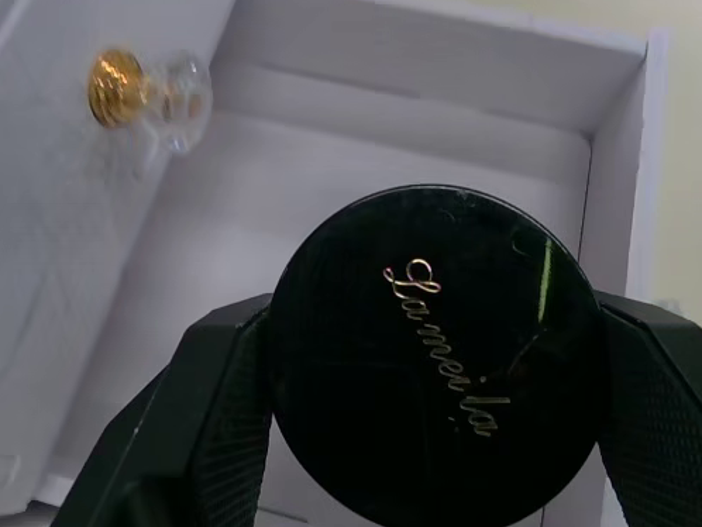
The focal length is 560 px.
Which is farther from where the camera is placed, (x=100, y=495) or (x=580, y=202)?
(x=580, y=202)

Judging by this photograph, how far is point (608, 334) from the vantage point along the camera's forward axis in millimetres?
79

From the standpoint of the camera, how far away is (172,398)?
0.065 m

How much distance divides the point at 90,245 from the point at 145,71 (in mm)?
37

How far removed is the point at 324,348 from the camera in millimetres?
79

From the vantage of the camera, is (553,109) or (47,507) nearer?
(47,507)

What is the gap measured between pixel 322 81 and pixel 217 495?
142 mm

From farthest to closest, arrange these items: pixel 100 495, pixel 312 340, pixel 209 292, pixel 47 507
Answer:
pixel 209 292 > pixel 47 507 > pixel 312 340 > pixel 100 495

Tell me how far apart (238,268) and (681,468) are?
0.122 meters

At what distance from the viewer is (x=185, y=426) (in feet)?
0.200

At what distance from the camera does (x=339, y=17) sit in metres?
0.150

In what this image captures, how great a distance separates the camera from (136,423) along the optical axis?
0.062m

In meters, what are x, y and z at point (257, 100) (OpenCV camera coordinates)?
(-0.030, -0.052, 0.177)

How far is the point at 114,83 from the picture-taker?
0.104 m

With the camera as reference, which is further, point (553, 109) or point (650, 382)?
point (553, 109)

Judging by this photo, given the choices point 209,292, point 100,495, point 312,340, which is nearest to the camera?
point 100,495

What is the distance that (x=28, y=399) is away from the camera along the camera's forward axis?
0.100 m

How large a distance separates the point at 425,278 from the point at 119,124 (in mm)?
69

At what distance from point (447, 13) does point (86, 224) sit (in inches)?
3.88

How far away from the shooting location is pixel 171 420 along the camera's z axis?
0.062 metres

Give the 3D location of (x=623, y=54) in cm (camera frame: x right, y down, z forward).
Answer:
(6.9, -5.3, 13.5)

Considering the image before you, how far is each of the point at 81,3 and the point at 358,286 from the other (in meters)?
0.067

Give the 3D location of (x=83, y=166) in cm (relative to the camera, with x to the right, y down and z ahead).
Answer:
(-4.8, -1.7, 10.1)
